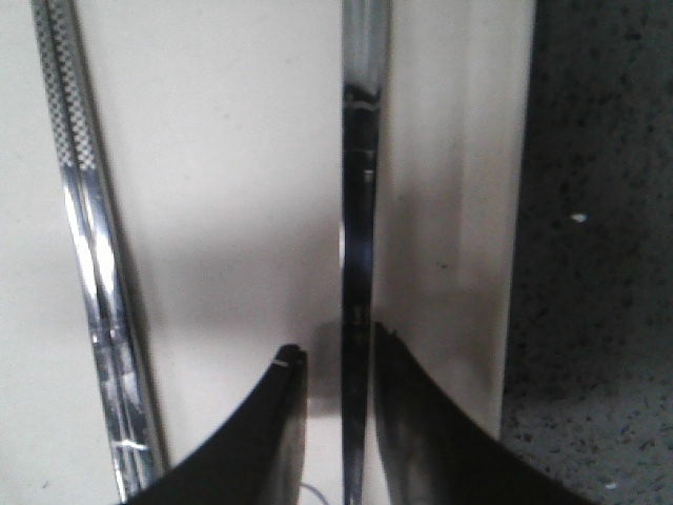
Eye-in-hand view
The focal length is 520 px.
- Find the depth of the surface at [287, 117].
- Approximately 112 mm
- What distance is the surface at [451, 432] from the camera at?
- Approximately 77 mm
- Where along the depth axis is the surface at [435, 268], counting from the camera?
- Approximately 121 mm
- How far away from the viewer does the surface at [535, 47] sit?
- Approximately 108 mm
